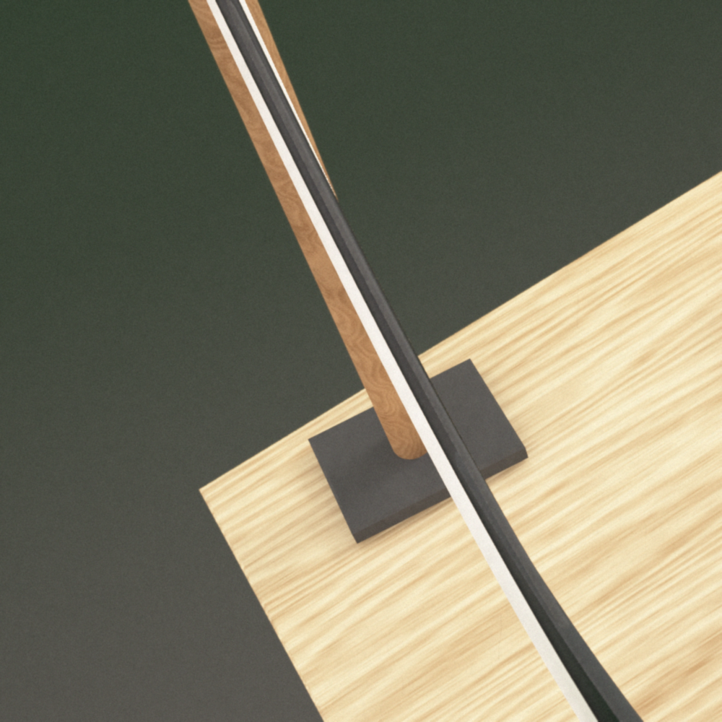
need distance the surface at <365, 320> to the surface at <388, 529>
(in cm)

24.2 cm

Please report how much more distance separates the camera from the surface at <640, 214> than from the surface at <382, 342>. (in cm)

134.5 cm

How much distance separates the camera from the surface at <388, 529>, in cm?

70.3 cm

